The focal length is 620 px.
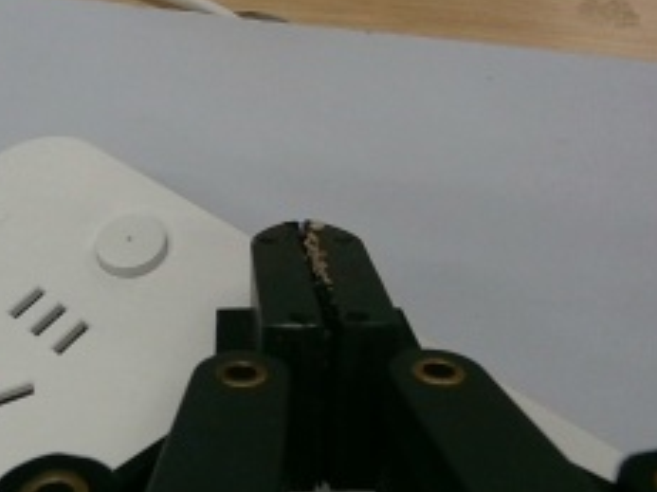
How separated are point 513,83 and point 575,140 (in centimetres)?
3.0

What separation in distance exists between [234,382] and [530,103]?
17.0 centimetres

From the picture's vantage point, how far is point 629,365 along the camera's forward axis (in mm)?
150

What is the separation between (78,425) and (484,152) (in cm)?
14.4

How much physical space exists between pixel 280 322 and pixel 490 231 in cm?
10.7

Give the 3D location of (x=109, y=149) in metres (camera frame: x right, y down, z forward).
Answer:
(-0.068, -0.030, 0.185)

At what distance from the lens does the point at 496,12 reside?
0.935ft

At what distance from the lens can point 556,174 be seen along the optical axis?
190 mm

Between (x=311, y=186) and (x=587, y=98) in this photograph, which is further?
(x=587, y=98)

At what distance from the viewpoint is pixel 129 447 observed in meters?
0.09

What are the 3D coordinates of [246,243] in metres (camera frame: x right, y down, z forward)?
(-0.017, -0.001, 0.121)

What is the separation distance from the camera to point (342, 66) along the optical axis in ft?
0.72

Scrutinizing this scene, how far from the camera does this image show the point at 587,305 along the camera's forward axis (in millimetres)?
160

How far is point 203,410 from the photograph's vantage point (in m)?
0.07

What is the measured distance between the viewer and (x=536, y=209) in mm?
180

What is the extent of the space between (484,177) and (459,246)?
2.9cm

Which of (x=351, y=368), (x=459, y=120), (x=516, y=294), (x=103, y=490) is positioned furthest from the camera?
(x=459, y=120)

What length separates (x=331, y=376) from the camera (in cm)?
8.2

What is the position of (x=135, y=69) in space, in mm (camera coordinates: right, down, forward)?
(-68, -62, 212)

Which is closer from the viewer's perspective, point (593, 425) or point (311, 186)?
point (593, 425)

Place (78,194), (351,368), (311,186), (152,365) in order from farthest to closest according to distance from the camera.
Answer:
(311,186)
(78,194)
(152,365)
(351,368)

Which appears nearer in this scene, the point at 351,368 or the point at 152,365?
the point at 351,368

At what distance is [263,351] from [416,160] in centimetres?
12.3
